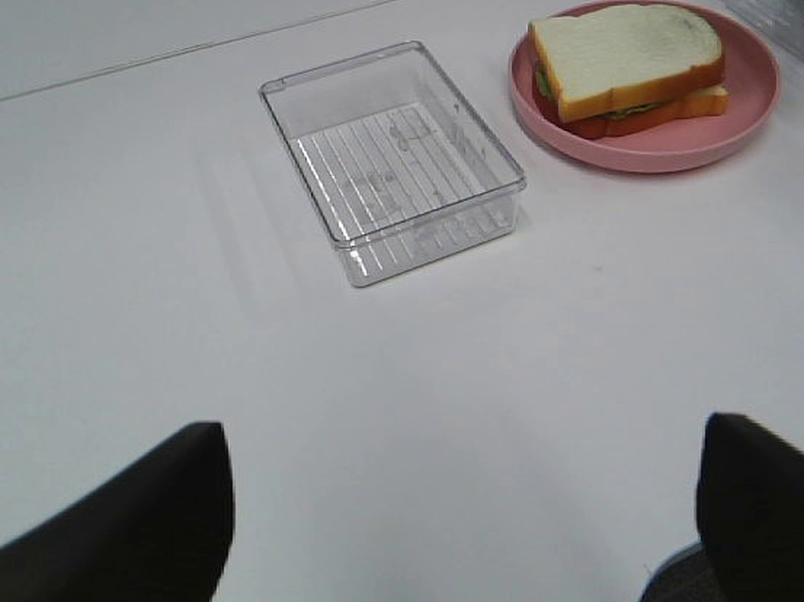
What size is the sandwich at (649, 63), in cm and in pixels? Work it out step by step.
Real size ≈ 14.2 cm
Edge pixels: (533, 85), (723, 50)
Size in pixels = √((723 − 533)² + (85 − 50)²) = 193 px
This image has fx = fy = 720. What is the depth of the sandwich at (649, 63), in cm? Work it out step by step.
Distance from the camera = focal length × real size ÷ size in pixels = 720 × 14.2 ÷ 193 = 53.0 cm
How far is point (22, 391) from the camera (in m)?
0.43
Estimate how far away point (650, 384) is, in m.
0.42
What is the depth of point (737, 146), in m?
0.52
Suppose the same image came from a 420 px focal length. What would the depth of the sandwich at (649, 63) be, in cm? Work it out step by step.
Distance from the camera = focal length × real size ÷ size in pixels = 420 × 14.2 ÷ 193 = 30.9 cm
